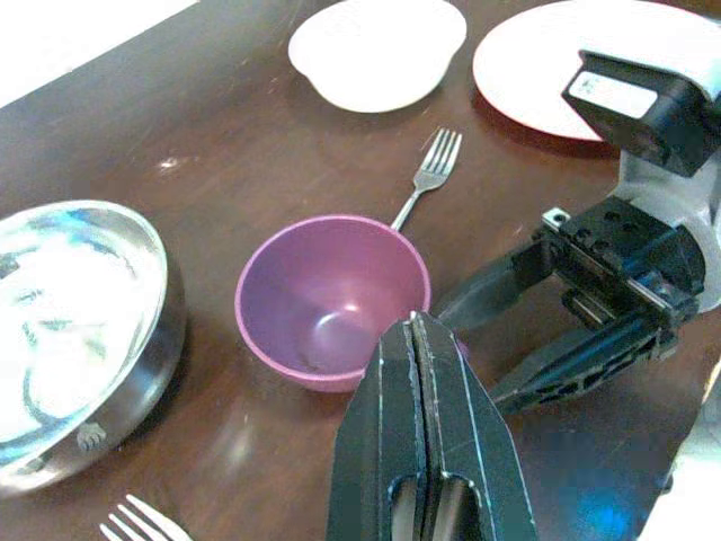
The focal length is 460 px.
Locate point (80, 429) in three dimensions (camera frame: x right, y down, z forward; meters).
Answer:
(-0.128, 0.073, 0.202)

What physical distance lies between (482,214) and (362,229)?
0.115 metres

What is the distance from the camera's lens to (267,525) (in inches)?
8.99

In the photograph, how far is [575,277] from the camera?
0.216 meters

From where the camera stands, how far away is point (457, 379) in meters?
0.080

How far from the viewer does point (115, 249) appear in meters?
0.288

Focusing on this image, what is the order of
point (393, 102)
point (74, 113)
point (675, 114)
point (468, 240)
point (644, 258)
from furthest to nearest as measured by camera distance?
point (74, 113)
point (393, 102)
point (468, 240)
point (644, 258)
point (675, 114)

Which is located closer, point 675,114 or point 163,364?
point 675,114

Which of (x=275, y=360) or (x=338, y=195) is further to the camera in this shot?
(x=338, y=195)

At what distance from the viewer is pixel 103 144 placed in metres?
0.458

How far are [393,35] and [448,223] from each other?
0.252 metres

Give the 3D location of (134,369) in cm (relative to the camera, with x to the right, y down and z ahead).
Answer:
(-11.2, 4.9, 22.0)

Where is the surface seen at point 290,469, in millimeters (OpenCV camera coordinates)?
(-40, 108, 244)

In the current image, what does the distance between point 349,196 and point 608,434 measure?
0.237m

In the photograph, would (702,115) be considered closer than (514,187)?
Yes

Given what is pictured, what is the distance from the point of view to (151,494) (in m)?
0.246

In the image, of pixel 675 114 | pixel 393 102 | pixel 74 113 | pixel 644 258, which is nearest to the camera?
pixel 675 114

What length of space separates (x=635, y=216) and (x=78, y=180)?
458 millimetres

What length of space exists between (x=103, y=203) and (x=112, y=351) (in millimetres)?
94

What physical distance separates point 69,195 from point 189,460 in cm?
29.6

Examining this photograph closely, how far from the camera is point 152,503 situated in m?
0.243

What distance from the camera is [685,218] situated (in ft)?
0.624

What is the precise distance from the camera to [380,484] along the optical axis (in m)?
0.064
